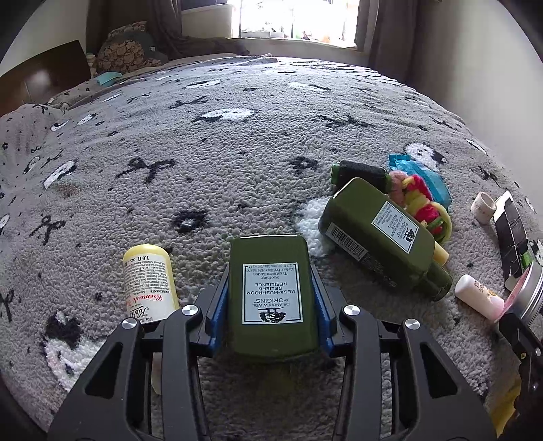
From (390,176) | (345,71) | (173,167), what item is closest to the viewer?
(390,176)

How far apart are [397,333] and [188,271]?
4.62 inches

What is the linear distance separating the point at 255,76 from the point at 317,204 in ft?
1.503

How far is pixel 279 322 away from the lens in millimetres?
79

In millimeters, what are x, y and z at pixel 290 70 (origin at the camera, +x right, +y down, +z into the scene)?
(56, -449, 520)

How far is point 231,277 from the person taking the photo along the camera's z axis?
0.093m

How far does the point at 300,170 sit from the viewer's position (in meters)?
0.189

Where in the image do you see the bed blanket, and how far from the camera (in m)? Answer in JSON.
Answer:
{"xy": [238, 153], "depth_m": 0.207}

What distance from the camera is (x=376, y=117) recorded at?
303mm

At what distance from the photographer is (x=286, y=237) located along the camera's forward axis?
0.104 m

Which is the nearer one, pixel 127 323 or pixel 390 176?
pixel 127 323

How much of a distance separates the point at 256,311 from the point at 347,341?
0.129 feet

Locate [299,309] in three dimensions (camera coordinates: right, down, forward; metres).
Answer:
(0.012, 0.039, 0.083)

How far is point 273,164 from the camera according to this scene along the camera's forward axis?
0.196m

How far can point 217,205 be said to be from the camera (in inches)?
6.20

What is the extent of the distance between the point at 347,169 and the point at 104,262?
205 mm

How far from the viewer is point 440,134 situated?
0.310 meters

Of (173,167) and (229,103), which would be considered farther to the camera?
(229,103)
